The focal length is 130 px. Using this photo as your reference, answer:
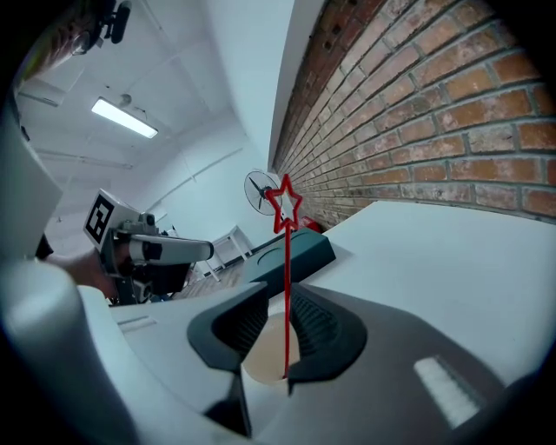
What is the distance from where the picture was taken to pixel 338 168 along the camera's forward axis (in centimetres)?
65.9

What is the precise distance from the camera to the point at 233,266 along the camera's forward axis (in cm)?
282.8

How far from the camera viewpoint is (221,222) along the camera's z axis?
8.787ft

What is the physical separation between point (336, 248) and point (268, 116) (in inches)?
37.61

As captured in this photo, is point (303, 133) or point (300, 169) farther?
point (300, 169)

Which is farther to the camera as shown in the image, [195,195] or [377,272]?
[195,195]

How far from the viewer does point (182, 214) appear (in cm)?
254.3

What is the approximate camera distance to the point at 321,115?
0.53m

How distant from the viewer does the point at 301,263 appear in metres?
0.30

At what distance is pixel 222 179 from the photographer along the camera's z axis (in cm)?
252.5

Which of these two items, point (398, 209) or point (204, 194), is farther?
point (204, 194)

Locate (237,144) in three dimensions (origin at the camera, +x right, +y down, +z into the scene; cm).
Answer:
(-86.8, -156.4, 242.9)

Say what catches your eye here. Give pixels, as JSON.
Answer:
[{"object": "cup", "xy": [266, 348]}, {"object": "stick", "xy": [286, 286]}]

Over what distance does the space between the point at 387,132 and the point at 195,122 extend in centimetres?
333.5

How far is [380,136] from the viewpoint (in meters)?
0.33

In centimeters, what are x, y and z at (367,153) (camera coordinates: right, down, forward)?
(34.0, -26.1, 42.4)

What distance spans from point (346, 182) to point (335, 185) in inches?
4.73

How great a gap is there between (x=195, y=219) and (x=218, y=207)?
0.62m
